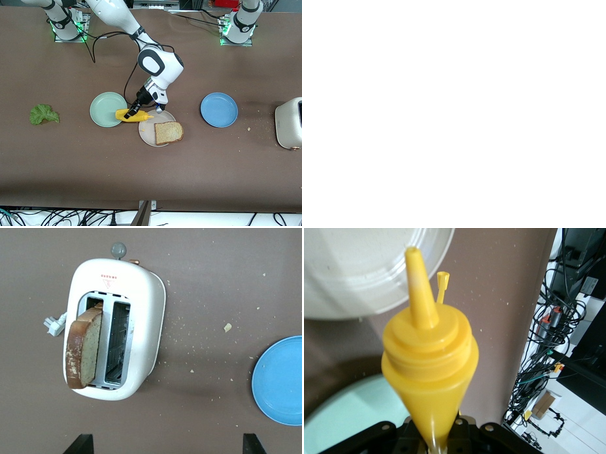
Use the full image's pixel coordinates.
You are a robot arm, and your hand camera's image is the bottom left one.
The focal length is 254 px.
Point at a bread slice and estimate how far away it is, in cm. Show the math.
Pixel: (84, 348)
Endpoints: (77, 388), (87, 310)
Size in pixels = √((87 − 77)² + (388 − 310)²) = 79 px
Physical size ≈ 10.8 cm
Distance = focal length × physical size / size in pixels = 254 × 10.8 / 79 = 34.7 cm
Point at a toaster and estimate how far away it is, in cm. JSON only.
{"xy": [114, 337], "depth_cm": 41.7}
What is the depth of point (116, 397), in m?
0.399
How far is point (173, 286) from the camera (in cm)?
52.6
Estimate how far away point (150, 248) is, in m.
0.514
